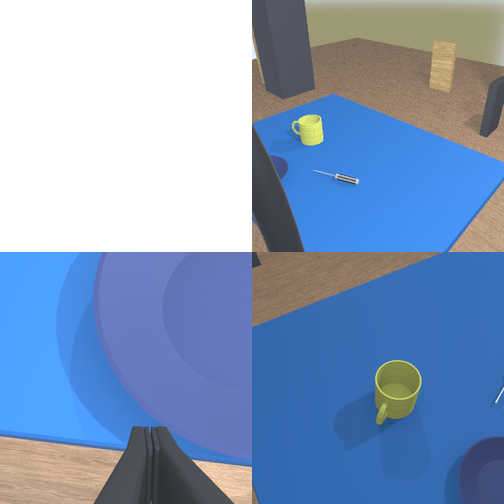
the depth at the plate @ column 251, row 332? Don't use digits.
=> Twenty centimetres.
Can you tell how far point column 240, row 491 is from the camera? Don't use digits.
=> One hundred centimetres.
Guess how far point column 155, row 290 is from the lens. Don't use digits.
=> Twenty-one centimetres.
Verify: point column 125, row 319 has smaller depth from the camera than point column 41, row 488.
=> Yes.
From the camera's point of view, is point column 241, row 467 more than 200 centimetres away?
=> No.
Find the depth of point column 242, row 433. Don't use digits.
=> Eighteen centimetres.
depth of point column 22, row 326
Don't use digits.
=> Twenty-two centimetres.
